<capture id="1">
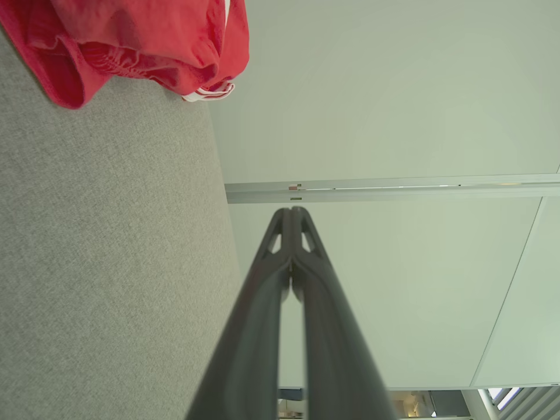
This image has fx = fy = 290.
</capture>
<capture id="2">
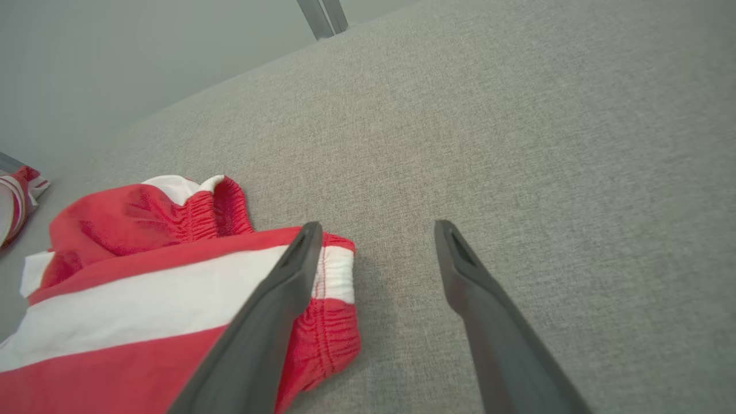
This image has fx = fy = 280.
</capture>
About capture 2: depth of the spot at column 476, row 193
15.9 cm.
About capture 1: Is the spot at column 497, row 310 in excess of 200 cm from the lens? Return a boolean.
False
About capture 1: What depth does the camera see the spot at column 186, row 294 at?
32.8 cm.
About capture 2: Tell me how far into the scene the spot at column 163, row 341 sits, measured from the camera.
12.1 cm.
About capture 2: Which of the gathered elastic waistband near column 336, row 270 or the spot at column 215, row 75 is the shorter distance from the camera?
The gathered elastic waistband near column 336, row 270.
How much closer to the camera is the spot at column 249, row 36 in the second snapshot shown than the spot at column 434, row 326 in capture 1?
51.9 cm.
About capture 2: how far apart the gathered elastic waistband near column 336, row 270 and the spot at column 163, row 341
8.2 cm.
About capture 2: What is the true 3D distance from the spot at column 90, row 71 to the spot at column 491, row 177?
84.6 cm.
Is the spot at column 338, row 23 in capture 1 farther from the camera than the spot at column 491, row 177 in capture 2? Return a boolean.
True
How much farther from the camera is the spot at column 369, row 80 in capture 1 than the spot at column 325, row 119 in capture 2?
44.8 cm.
